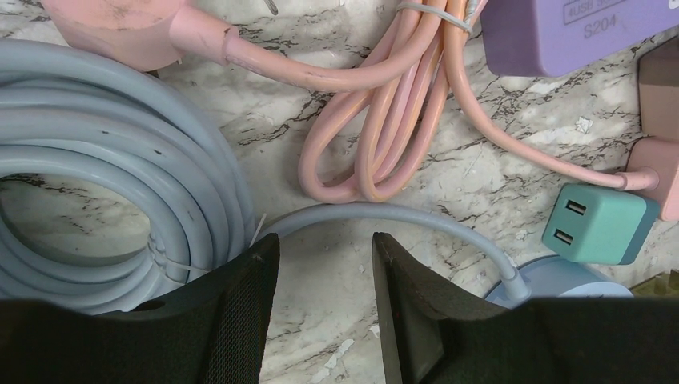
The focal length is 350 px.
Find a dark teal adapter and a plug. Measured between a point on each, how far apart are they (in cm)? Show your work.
Dark teal adapter: at (602, 219), depth: about 17.9 cm
Plug: at (654, 155), depth: about 18.7 cm
Offset in the image plane: about 4.9 cm
Depth offset = 18.7 - 17.9 = 0.8 cm
Straight-line distance = sqrt(offset in the image plane^2 + depth offset^2) = sqrt(4.9^2 + 0.8^2) = 5.0 cm
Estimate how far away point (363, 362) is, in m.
0.204
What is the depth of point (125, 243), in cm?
14.2
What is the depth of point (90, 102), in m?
0.101
